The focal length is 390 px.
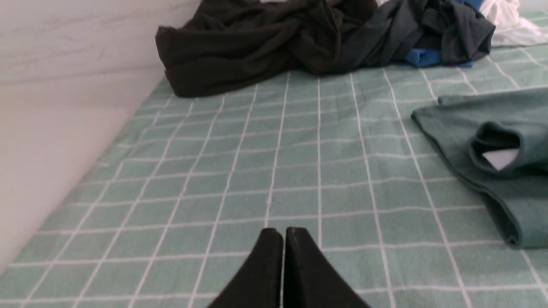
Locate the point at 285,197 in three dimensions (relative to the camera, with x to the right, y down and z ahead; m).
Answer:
(0.009, 0.037, 0.366)

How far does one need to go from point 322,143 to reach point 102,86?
520mm

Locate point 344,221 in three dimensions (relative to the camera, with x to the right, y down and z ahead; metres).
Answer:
(0.058, 0.053, 0.327)

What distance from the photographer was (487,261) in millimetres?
272

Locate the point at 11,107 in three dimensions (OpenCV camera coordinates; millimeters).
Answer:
(-502, -98, 736)

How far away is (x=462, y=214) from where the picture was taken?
1.022 ft

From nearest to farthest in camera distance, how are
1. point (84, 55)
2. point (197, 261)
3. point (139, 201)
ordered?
point (197, 261), point (139, 201), point (84, 55)

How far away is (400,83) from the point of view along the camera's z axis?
52.4 cm

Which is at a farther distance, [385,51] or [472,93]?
[385,51]

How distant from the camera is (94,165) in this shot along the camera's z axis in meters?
0.479

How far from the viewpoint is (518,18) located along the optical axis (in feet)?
1.993

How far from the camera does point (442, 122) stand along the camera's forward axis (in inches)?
16.52

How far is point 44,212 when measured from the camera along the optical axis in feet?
1.371

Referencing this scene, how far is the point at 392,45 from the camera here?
1.808ft

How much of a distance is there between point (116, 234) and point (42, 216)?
110mm

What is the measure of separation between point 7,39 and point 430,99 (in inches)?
33.34

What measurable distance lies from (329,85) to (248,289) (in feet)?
1.658

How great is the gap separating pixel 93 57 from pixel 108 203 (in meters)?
0.541

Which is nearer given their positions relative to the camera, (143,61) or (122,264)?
(122,264)

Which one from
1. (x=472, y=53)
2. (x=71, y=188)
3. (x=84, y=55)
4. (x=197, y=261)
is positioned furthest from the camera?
(x=84, y=55)

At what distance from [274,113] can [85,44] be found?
52.8cm

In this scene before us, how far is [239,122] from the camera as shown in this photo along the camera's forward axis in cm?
51.3

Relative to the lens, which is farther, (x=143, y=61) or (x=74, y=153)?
(x=143, y=61)
